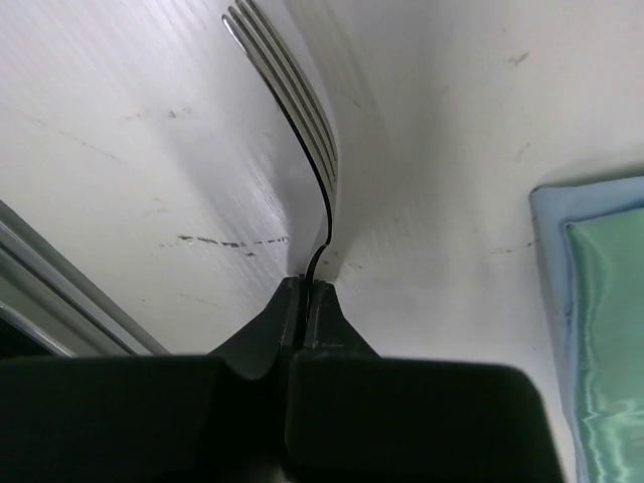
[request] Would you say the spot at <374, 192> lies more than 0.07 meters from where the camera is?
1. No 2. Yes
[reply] 2. Yes
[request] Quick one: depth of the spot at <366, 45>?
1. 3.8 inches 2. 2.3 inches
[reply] 1. 3.8 inches
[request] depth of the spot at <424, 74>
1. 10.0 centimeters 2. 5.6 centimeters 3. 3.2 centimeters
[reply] 1. 10.0 centimeters
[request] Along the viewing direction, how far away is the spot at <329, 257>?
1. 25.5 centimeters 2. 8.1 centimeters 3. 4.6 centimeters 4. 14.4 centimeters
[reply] 4. 14.4 centimeters
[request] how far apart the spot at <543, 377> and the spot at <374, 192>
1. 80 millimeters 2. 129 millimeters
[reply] 2. 129 millimeters
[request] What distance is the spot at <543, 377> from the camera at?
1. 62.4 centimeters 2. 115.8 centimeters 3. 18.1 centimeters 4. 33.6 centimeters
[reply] 3. 18.1 centimeters
